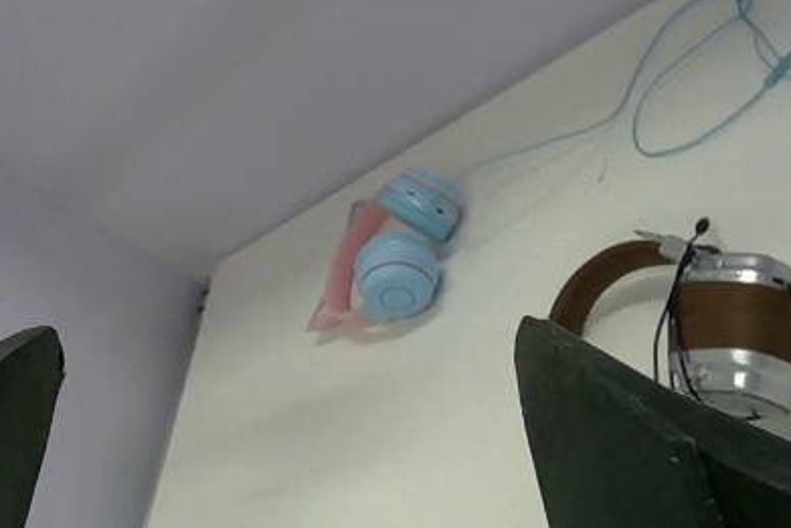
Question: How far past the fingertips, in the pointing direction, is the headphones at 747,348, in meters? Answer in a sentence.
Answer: Depth-wise, along the approach, the headphones at 747,348 lie in front of the fingers by 0.156 metres.

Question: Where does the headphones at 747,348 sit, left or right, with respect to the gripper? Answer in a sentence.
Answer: To bring the tool in line with the headphones at 747,348, nudge it right.

